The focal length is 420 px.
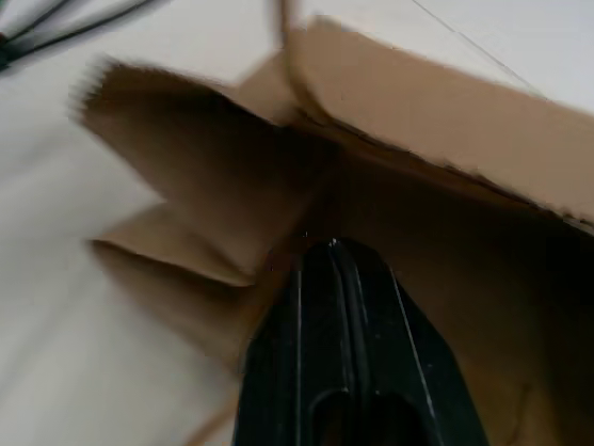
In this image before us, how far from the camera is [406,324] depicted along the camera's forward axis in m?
0.064

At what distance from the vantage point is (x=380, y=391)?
0.055 m

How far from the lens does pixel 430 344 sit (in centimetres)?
6.2

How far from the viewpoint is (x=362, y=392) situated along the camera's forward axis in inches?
2.20

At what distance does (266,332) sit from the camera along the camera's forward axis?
2.55 inches

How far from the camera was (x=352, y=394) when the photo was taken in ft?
0.182

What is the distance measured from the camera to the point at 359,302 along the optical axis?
0.216 ft

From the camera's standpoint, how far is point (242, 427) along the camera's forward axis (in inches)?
2.14
